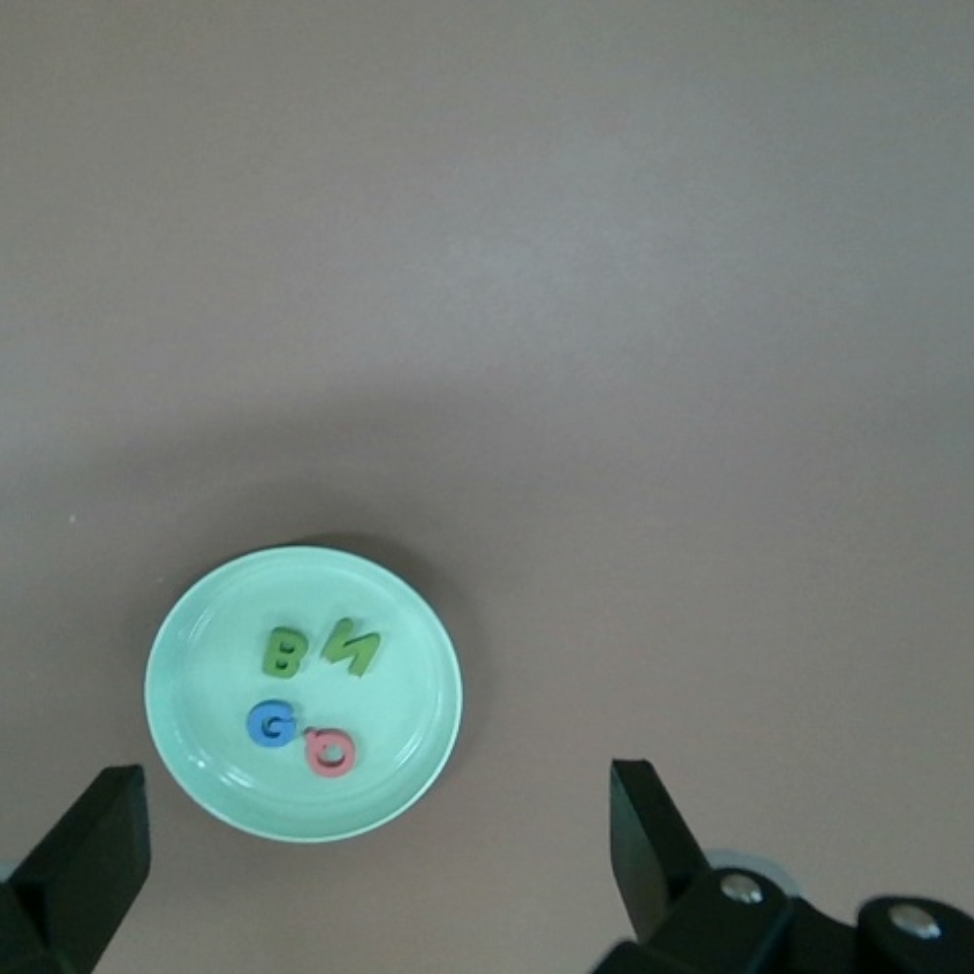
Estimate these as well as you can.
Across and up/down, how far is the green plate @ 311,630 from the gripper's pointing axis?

2.5 in to the left; 2.7 in down.

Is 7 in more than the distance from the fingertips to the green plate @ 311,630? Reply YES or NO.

NO.

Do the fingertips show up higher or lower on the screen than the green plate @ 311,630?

Lower.

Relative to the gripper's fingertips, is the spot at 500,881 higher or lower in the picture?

Lower.

